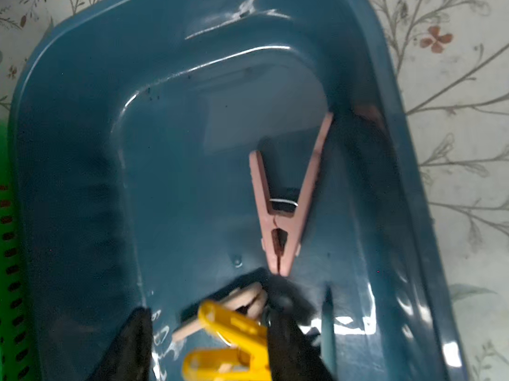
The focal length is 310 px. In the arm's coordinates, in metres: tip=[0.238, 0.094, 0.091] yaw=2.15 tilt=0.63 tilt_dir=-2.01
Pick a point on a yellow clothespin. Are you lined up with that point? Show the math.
Yellow clothespin: at (225, 322)
Spot straight below the gripper: (266, 259)
Gap right in the picture ≈ -0.011 m
Gap up in the picture ≈ -0.019 m
Picture right, in the arm's axes = (cos(yaw), sin(yaw)) = (cos(2.15), sin(2.15)) = (-0.547, 0.837)
Picture up, in the arm's axes = (-sin(yaw), cos(yaw)) = (-0.837, -0.547)
Move = gap right × picture right + gap up × picture up = -0.011 × (-0.547, 0.837) + (-0.019) × (-0.837, -0.547) = (0.022, 0.001) m
Target = tip + move = (0.238, 0.094) + (0.022, 0.001) = (0.260, 0.095) m
Length of the move = √(0.022² + 0.001²) = 0.022 m
Lined up (within 0.02 m)? 0.022 ≥ 0.02, so no
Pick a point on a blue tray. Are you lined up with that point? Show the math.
Blue tray: at (204, 67)
Spot straight below the gripper: (266, 259)
Gap right in the picture ≈ -0.034 m
Gap up in the picture ≈ 0.099 m
Picture right, in the arm's axes = (cos(yaw), sin(yaw)) = (cos(2.15), sin(2.15)) = (-0.547, 0.837)
Picture up, in the arm's axes = (-sin(yaw), cos(yaw)) = (-0.837, -0.547)
Move = gap right × picture right + gap up × picture up = -0.034 × (-0.547, 0.837) + 0.099 × (-0.837, -0.547) = (-0.064, -0.083) m
Target = tip + move = (0.238, 0.094) + (-0.064, -0.083) = (0.174, 0.011) m
Length of the move = √((-0.064)² + (-0.083)²) = 0.105 m
Lined up (within 0.02 m)? 0.105 ≥ 0.02, so no
